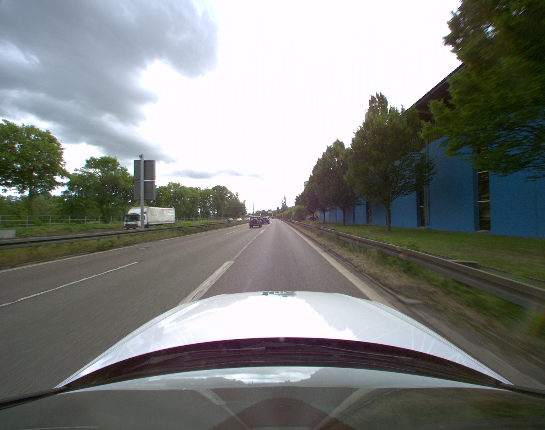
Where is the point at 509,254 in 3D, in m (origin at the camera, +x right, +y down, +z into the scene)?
(7.98, 1.39, 6.97)

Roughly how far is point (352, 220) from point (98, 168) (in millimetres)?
46537

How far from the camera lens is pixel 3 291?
14.4 feet

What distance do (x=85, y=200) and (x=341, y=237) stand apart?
128 ft

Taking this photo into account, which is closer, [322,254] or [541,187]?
[322,254]

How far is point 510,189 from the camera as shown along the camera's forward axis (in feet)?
44.0

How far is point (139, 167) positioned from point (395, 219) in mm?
28677

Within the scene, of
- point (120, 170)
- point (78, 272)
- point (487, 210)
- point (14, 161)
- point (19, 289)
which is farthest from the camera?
point (120, 170)

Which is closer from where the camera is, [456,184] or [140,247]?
[140,247]

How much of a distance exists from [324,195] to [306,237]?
17770 millimetres

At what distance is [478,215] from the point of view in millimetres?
15880

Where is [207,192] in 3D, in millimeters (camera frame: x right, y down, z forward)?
(-26897, -8102, 79550)

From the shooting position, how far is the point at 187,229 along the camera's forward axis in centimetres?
2000

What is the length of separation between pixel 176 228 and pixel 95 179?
81.2ft

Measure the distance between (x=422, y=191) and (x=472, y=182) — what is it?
6.34 metres

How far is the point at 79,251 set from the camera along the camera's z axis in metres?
9.27

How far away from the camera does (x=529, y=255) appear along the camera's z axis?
701cm

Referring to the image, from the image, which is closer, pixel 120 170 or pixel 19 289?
pixel 19 289

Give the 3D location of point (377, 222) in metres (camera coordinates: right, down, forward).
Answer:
(15.71, 1.31, 31.68)

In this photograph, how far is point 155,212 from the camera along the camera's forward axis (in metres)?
30.8

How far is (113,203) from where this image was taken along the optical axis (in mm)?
36213

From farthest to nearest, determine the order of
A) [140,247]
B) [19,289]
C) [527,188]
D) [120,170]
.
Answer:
1. [120,170]
2. [527,188]
3. [140,247]
4. [19,289]

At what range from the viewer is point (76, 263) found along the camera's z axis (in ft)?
23.3
